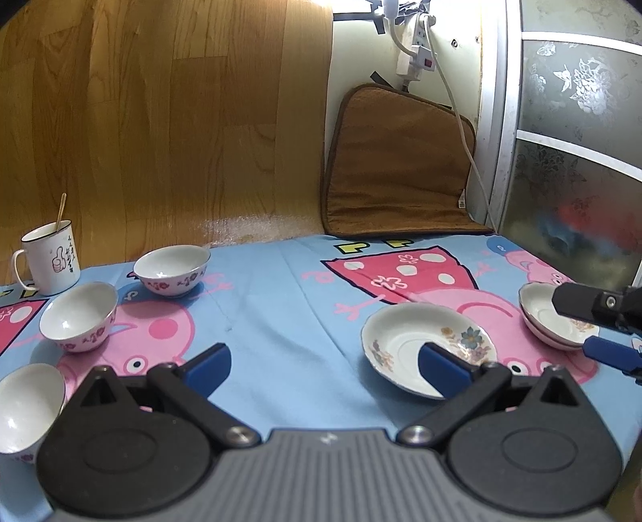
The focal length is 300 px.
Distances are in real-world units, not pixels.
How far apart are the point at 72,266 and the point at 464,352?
49.4cm

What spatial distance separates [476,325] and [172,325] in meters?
0.29

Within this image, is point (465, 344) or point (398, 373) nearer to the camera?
point (398, 373)

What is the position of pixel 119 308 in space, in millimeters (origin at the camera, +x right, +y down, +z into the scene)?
(-234, 37, 274)

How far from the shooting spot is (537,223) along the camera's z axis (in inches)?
22.77

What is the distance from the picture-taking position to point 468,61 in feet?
1.72

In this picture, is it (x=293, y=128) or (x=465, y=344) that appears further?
(x=293, y=128)

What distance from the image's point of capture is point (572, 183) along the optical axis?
0.46 metres

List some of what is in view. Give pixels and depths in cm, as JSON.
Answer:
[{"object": "single plate", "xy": [400, 340], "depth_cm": 25.5}, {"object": "cartoon-printed blue tablecloth", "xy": [281, 305], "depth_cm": 30.3}]

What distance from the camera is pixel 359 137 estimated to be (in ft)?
1.64

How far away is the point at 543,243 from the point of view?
0.58 metres

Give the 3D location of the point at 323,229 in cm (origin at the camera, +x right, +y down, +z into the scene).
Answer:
(-0.9, -8.4, 54.7)

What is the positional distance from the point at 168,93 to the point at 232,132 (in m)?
0.13

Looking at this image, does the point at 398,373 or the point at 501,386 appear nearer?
the point at 501,386

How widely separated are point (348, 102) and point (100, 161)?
0.43 metres

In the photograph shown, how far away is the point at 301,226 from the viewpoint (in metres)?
0.53

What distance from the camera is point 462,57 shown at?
51.3 centimetres

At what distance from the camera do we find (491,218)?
2.252 feet
